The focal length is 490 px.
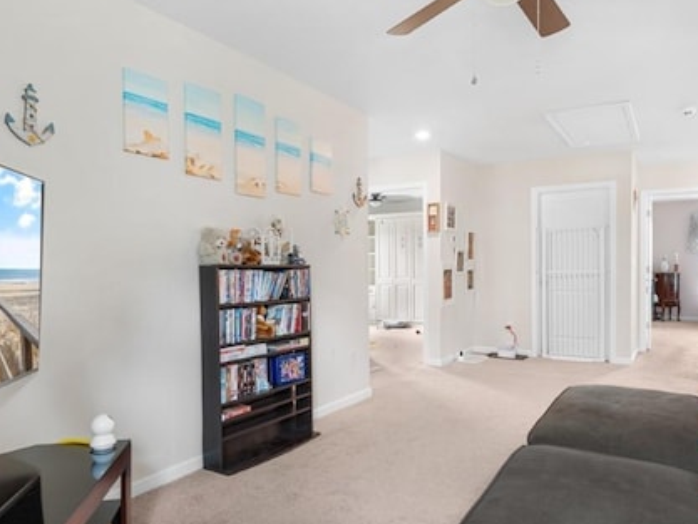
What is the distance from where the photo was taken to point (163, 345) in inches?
109

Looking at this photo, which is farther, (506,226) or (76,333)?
(506,226)

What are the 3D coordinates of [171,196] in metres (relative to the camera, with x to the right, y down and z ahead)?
(-1.01, -0.37, 2.82)

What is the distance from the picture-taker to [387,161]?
6.25 metres

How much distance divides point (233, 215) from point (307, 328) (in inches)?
36.8

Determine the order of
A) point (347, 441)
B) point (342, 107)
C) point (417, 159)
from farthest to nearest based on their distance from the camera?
1. point (417, 159)
2. point (342, 107)
3. point (347, 441)

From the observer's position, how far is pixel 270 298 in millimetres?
3235

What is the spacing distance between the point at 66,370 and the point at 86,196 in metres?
0.83

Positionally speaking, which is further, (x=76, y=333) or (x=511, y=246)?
(x=511, y=246)

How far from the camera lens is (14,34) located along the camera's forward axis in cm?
215

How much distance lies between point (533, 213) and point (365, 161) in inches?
117

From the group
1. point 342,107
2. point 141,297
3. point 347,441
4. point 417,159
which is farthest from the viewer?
point 417,159

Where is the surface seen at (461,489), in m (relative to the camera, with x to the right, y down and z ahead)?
(0.60, 1.22, 2.61)

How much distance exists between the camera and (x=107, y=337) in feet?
8.10

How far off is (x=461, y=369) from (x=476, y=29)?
3.77 m

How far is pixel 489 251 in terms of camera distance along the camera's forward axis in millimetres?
6792

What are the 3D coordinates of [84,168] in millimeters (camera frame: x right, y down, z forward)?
(-1275, -450, 2398)

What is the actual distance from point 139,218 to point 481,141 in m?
4.00

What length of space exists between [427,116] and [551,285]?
10.3ft

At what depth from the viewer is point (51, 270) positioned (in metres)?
2.22

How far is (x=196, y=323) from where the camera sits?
2951mm

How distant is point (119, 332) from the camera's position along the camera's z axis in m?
2.52

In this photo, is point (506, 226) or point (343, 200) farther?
point (506, 226)
